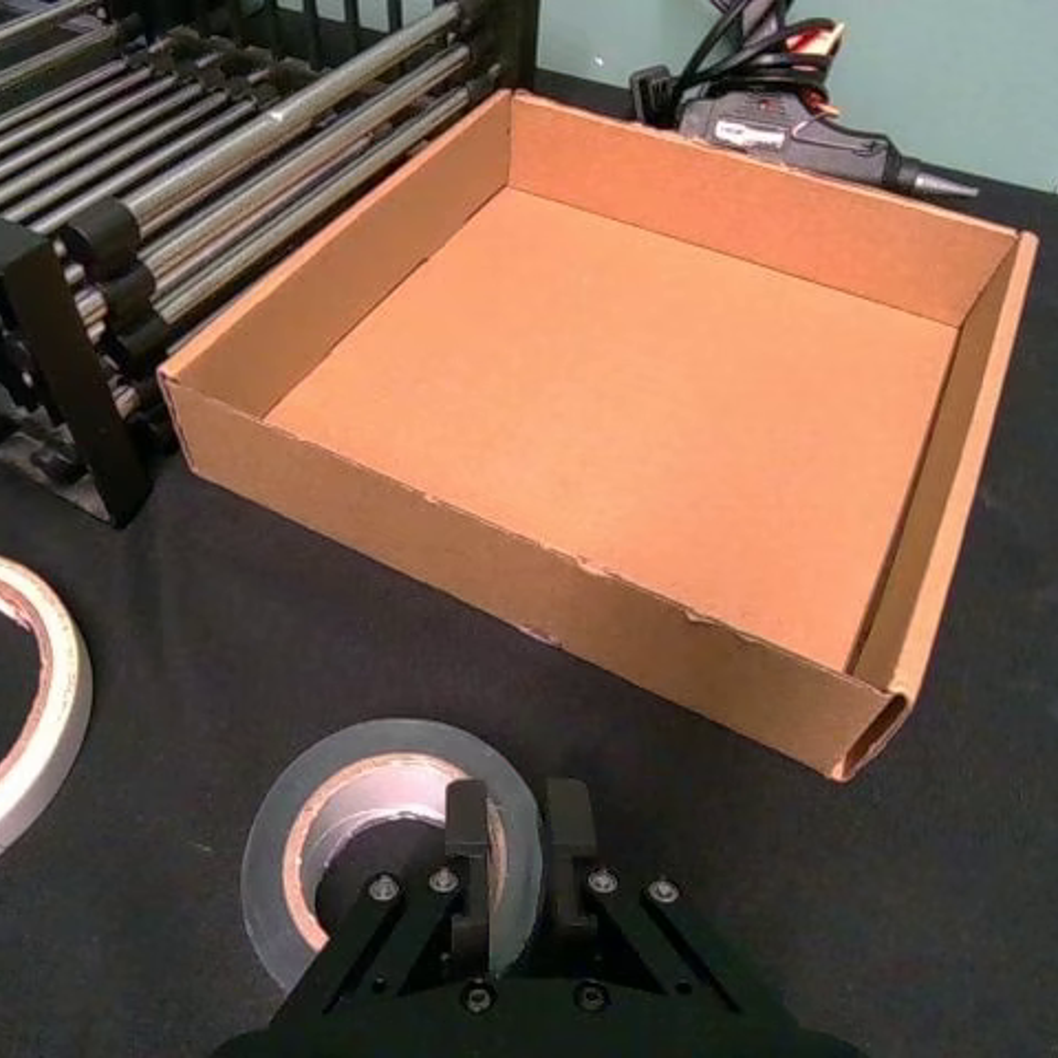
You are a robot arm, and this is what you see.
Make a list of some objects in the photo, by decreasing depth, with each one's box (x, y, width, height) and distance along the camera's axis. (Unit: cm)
1. gray electric screwdriver: [630, 0, 349, 196], 35.5 cm
2. open cardboard box: [161, 93, 875, 687], 27.9 cm

